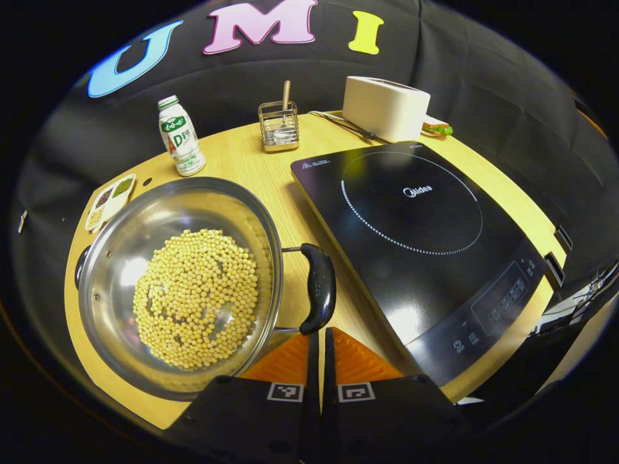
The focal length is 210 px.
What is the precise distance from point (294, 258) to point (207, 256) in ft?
0.35

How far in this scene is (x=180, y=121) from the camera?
265 mm

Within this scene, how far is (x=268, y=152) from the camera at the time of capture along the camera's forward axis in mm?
395

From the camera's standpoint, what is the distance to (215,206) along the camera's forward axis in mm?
239

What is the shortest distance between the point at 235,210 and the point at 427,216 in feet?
0.71

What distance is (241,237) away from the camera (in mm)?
232

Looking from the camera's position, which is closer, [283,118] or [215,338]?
[215,338]

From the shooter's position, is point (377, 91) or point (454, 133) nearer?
point (377, 91)

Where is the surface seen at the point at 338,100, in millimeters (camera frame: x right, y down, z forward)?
(91, -507, 559)

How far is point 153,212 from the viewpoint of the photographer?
22.8cm

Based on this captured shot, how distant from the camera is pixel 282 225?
0.887ft

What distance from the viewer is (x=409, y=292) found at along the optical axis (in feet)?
0.51

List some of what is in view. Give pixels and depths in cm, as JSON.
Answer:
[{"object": "pot", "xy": [180, 284], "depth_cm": 20.8}, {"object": "induction cooktop", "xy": [418, 245], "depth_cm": 18.1}, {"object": "table", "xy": [245, 161], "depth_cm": 38.0}]

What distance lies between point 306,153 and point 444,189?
0.27 m

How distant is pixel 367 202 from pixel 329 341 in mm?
165

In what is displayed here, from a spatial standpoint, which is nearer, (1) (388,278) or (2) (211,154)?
(1) (388,278)

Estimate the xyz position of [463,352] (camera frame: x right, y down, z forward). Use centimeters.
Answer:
(13.2, 11.9, 11.1)

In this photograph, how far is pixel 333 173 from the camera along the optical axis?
0.822ft
